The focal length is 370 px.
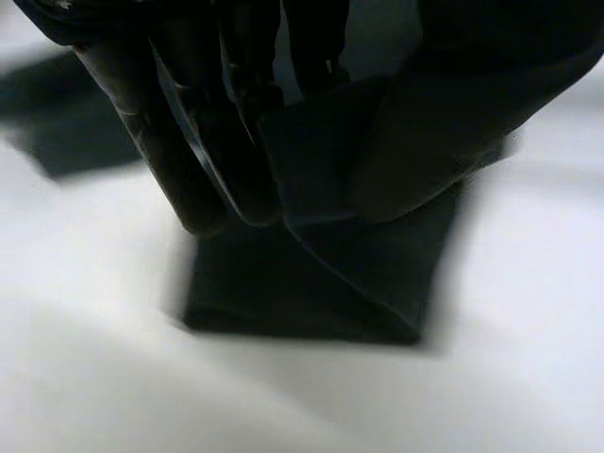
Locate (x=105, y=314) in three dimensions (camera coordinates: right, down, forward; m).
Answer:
(-0.155, 0.067, 0.289)

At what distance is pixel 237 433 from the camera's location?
0.790 ft

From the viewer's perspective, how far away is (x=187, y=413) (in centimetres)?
24.9

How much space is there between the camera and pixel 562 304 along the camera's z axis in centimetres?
24.7

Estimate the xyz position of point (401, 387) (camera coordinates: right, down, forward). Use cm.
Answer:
(6.5, 10.3, 24.1)

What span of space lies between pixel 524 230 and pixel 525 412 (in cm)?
12.4

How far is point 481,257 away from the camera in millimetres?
268

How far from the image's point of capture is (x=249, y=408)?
247mm

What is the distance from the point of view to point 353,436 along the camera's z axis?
233mm

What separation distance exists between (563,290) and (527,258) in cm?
3.0

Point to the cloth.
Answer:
(368,256)

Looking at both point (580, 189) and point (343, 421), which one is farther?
point (580, 189)

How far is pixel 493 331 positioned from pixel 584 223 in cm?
11.1

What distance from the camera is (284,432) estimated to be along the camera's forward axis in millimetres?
239

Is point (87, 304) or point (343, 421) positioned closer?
point (343, 421)

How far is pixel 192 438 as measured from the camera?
24.3 cm

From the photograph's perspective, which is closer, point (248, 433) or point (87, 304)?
point (248, 433)

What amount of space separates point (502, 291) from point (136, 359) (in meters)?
0.266
